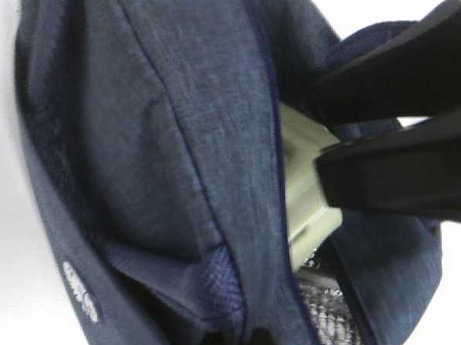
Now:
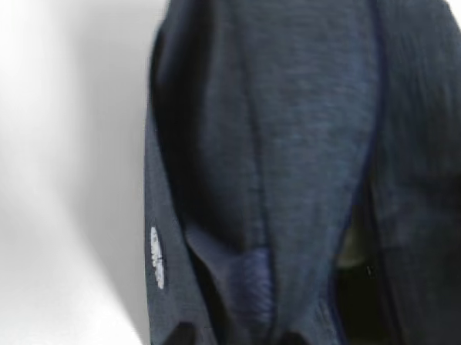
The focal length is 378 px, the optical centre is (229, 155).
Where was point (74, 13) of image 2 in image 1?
out of view
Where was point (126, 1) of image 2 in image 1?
out of view
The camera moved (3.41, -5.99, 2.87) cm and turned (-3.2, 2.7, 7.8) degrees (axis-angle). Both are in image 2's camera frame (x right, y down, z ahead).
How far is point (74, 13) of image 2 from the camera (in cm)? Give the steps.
Match in image 1: out of view, so can't triangulate
Depth by eye ≈ 33.0 cm
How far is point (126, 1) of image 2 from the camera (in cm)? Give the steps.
Match in image 1: out of view, so can't triangulate
Depth by eye ≈ 35.1 cm
